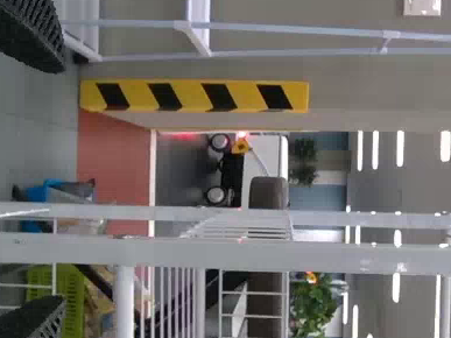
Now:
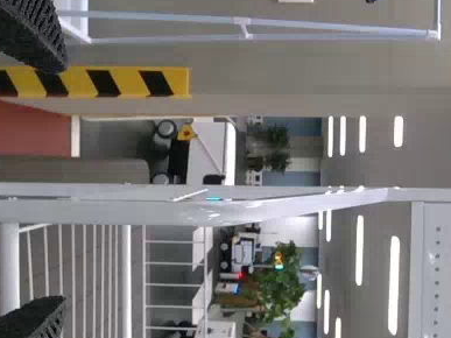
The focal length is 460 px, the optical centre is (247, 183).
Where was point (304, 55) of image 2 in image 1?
[338, 69]
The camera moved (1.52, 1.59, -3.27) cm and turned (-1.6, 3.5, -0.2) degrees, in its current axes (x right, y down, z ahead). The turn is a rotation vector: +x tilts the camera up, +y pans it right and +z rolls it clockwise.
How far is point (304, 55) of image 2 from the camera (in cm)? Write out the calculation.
Same point in image 1: (338, 69)
Lens distortion: small
With the camera's turn undone = (338, 69) rotated by (1.6, -3.5, 0.2) degrees = (310, 57)
Parallax in x = 310 - 304 = 6 px, too small to triangulate
Depth: about 154.1 cm
